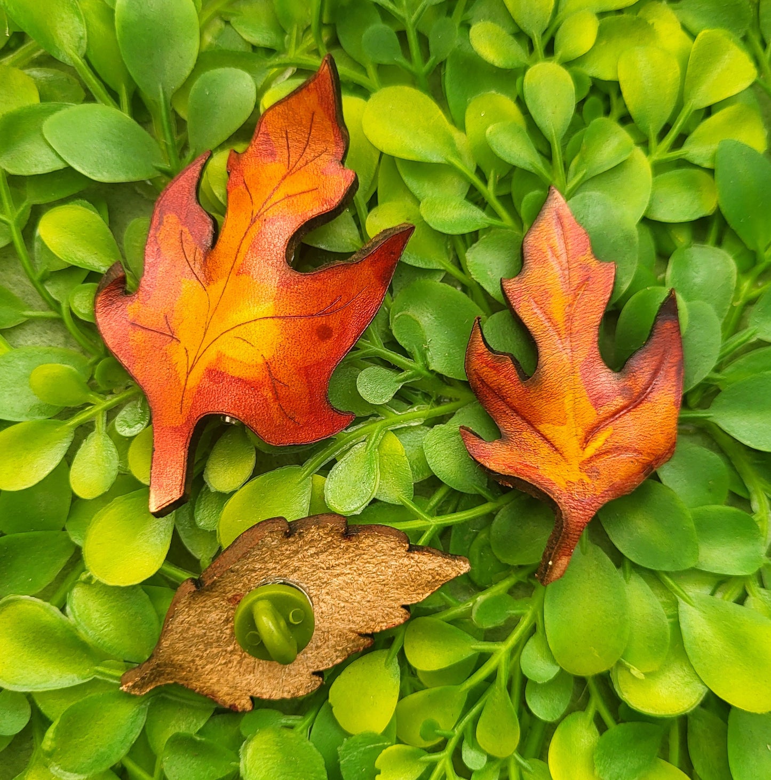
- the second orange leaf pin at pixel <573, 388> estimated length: 54mm
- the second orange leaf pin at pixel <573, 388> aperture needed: 29mm
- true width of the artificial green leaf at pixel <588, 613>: 12mm
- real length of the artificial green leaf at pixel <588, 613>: 19mm
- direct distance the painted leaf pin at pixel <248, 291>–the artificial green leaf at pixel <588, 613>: 67mm
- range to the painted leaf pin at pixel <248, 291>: 125mm
